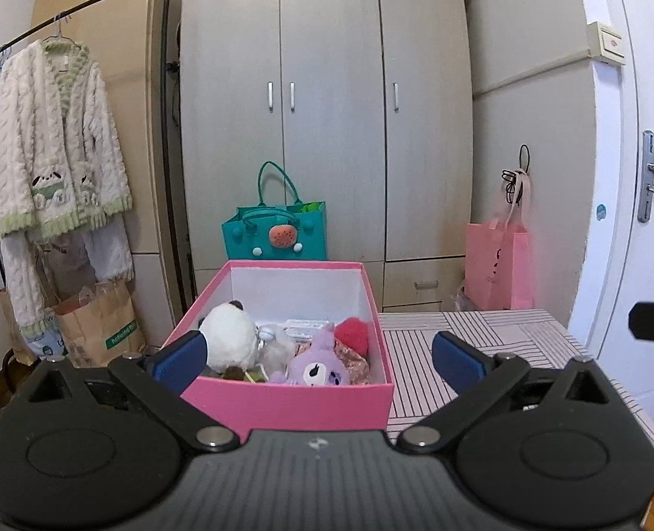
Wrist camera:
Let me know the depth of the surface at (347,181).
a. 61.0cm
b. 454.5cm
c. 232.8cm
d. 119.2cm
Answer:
d
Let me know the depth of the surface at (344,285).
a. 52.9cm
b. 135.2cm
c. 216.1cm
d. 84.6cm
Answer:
a
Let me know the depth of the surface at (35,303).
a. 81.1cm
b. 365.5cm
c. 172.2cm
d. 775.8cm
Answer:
a
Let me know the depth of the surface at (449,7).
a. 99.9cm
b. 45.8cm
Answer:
a
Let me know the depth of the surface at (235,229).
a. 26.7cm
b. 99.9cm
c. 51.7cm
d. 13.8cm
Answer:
b
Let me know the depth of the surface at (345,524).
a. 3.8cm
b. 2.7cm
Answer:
a
